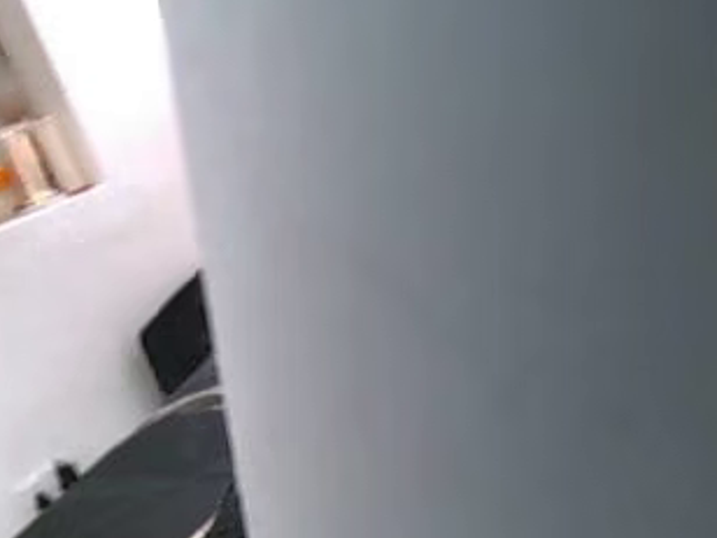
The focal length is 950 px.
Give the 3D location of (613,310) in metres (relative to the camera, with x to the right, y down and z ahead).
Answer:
(0.013, 0.002, 0.045)

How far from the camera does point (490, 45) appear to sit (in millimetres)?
43

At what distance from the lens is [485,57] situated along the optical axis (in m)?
0.044

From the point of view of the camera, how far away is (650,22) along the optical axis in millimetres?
41

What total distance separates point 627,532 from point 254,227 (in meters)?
0.027

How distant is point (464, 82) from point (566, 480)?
2.1cm

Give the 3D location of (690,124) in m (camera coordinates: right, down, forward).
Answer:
(0.015, -0.006, 0.041)

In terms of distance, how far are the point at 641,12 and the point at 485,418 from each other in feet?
0.071

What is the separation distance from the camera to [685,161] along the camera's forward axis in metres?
0.042

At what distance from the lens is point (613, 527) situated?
0.049 m

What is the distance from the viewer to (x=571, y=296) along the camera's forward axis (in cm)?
4.6

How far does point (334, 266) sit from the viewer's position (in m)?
0.051

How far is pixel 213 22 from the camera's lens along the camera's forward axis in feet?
0.173

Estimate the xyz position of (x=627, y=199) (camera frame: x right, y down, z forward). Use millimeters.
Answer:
(13, -3, 43)

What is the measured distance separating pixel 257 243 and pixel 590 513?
0.024 metres

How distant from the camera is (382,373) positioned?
5.1cm
